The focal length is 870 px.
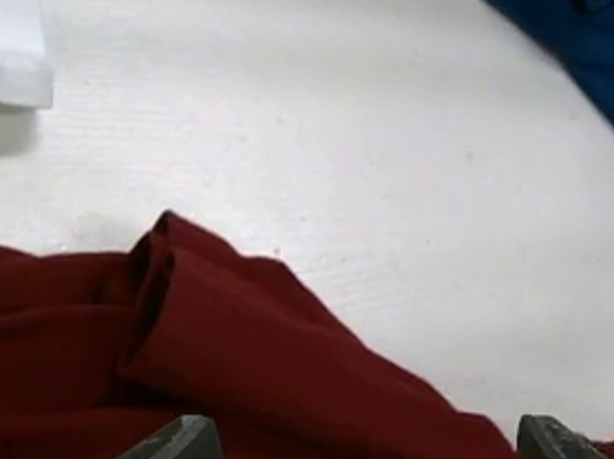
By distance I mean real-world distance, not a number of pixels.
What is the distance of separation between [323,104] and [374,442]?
18.7 centimetres

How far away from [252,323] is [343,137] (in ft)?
0.53

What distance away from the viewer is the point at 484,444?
0.29 meters

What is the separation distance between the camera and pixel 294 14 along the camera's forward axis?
0.42 meters

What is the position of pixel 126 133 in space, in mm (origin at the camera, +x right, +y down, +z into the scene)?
(-70, -37, 355)

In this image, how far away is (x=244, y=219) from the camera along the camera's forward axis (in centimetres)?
35.9

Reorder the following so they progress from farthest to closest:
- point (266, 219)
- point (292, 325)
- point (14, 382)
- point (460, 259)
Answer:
point (460, 259)
point (266, 219)
point (292, 325)
point (14, 382)

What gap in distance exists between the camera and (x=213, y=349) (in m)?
0.25

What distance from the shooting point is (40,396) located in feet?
0.80

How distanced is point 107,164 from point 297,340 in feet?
0.40

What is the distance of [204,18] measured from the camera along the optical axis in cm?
39.9

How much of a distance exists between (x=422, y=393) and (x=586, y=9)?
0.28 m

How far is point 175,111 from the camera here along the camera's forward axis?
37.0 centimetres

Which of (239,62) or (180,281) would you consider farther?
(239,62)

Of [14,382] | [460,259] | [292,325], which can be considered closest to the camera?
[14,382]

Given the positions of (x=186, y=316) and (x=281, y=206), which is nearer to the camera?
(x=186, y=316)

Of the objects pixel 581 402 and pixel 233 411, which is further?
pixel 581 402

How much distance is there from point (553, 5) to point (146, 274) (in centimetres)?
31.1

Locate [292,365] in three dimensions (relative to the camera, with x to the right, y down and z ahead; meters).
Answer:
(-0.004, 0.041, 0.262)

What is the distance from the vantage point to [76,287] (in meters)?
0.28

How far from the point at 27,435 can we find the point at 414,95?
26.6cm

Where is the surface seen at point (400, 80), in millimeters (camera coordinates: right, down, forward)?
(47, -73, 435)

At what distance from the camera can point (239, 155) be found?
0.37 meters
